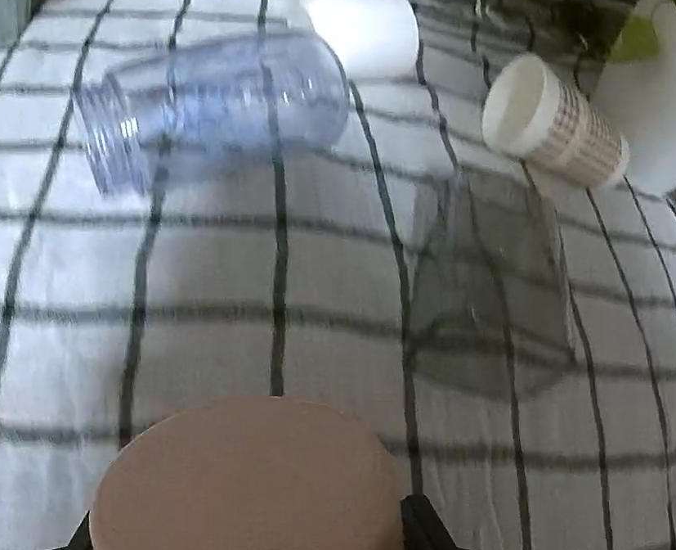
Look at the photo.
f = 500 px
Give the depth of the spot at 282,95 relative to the camera.
A. 44.1cm
B. 11.6cm
C. 22.6cm
D. 86.1cm
C. 22.6cm
Depth to the spot at 629,438, please.
A. 24.2cm
B. 5.5cm
C. 2.6cm
D. 11.5cm
A. 24.2cm
distance from the spot at 423,146 to the spot at 590,340?
A. 15.4cm
B. 8.2cm
C. 4.4cm
A. 15.4cm
